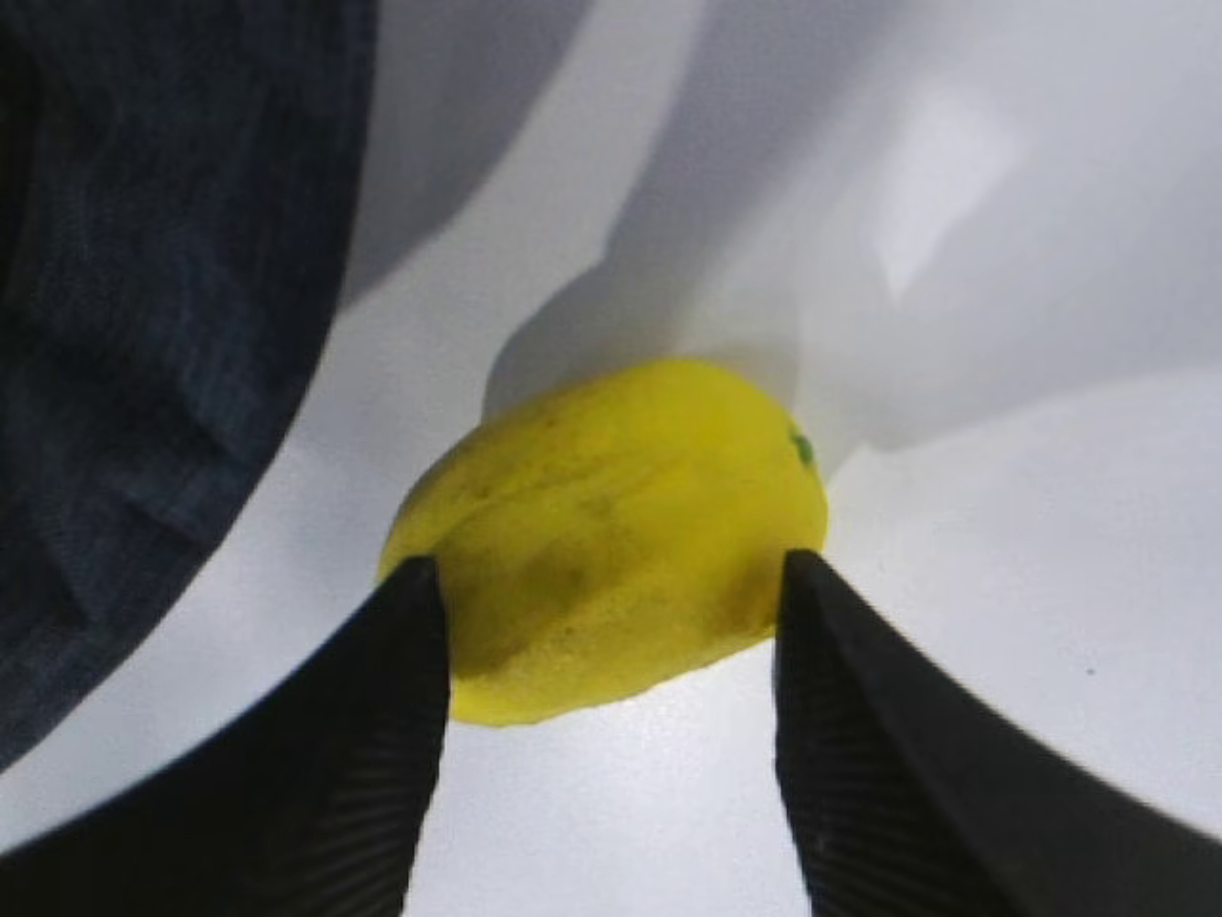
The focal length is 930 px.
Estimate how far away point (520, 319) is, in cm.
16.3
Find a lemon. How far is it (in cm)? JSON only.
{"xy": [608, 526], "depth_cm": 12.2}
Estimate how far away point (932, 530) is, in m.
0.15
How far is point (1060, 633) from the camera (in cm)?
15.1
